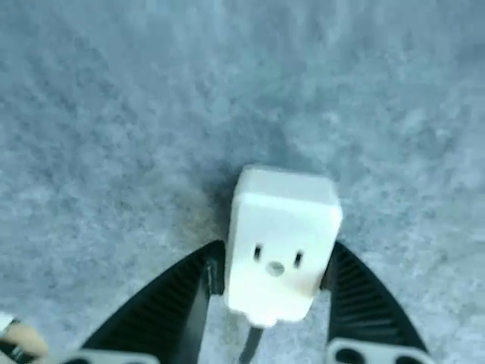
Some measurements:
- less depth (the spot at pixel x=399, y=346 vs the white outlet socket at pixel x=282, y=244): spot at pixel x=399, y=346
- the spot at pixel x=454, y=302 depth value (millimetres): 134
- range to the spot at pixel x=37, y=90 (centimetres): 11.0
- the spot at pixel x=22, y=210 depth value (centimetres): 13.5
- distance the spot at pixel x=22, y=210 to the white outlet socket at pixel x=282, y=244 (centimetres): 10.4
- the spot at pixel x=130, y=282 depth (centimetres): 14.9
